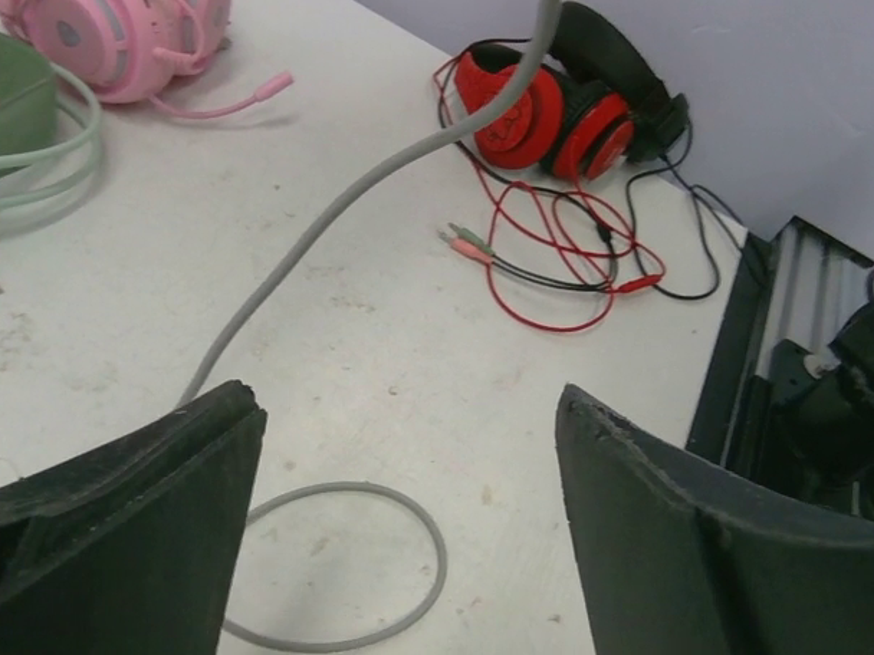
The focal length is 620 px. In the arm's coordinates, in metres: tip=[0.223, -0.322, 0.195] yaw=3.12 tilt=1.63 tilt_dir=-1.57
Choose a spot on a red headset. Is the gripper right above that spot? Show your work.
Red headset: pixel (594, 114)
Spot straight below the gripper: (290, 623)
Gap right in the picture ≈ 0.173 m
Gap up in the picture ≈ 0.386 m
Picture right, in the arm's axes = (cos(yaw), sin(yaw)) = (cos(3.12), sin(3.12)) = (-1.000, 0.022)
Picture up, in the arm's axes = (-sin(yaw), cos(yaw)) = (-0.022, -1.000)
Move = gap right × picture right + gap up × picture up = 0.173 × (-1.000, 0.022) + 0.386 × (-0.022, -1.000) = (-0.181, -0.382) m
Target = tip + move = (0.223, -0.322) + (-0.181, -0.382) = (0.042, -0.704) m
Distance to move = √((-0.181)² + (-0.382)²) = 0.423 m
Lined up (within 0.02 m)? 0.423 ≥ 0.02, so no
